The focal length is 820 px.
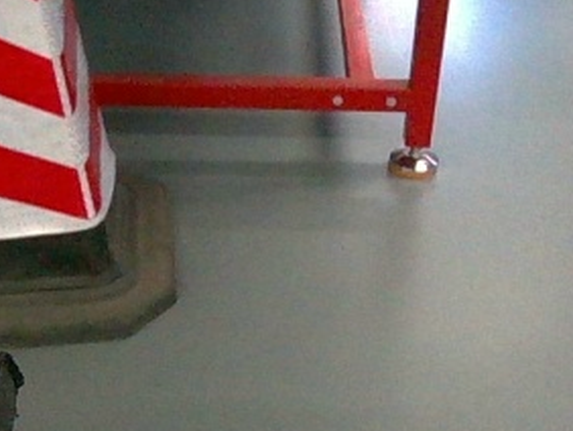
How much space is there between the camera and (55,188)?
93.0cm

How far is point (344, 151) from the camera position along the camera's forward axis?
1.36 metres

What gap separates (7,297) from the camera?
0.96m

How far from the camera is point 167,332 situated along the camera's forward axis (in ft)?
3.17

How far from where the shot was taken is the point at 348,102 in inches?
48.86

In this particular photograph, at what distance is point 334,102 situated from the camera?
1.24m

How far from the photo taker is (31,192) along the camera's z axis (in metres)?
0.93

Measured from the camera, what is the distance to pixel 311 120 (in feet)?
4.80

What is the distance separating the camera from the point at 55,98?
2.924 feet
